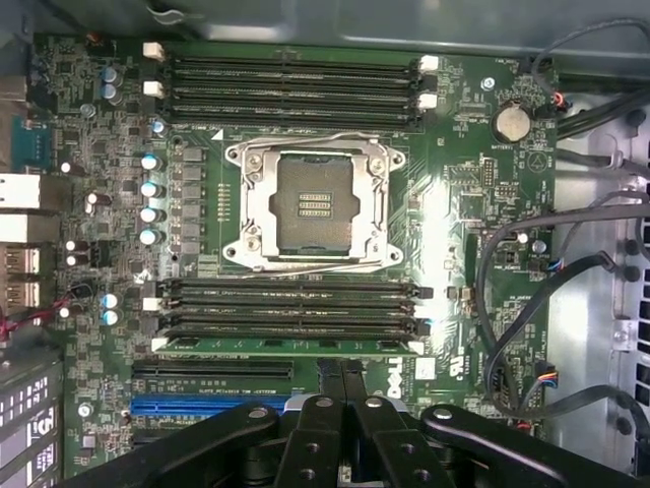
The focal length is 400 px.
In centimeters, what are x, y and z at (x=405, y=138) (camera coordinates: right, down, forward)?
(4.7, -6.4, 23.2)

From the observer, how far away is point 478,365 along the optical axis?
0.240m

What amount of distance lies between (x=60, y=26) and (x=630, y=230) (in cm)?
35.8

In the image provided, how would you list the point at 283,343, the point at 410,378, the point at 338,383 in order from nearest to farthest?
the point at 338,383, the point at 283,343, the point at 410,378

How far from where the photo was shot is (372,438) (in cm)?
8.7

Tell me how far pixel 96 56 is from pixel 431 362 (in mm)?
261

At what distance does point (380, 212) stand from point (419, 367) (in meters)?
0.095

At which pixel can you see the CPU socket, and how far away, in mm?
[313,196], 229 mm

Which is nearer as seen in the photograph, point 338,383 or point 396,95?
point 338,383

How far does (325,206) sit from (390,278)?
0.184ft

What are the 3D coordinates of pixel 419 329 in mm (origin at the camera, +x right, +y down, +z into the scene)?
(53, 45, 220)

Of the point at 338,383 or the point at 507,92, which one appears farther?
the point at 507,92

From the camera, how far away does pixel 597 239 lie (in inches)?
9.85

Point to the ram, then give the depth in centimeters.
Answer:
[255, 345], 21.5 centimeters

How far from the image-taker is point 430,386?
0.239 m

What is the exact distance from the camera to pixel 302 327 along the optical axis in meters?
0.232

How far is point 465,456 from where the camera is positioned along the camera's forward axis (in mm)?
94

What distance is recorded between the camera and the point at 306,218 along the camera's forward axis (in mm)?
229

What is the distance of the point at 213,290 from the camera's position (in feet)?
0.754
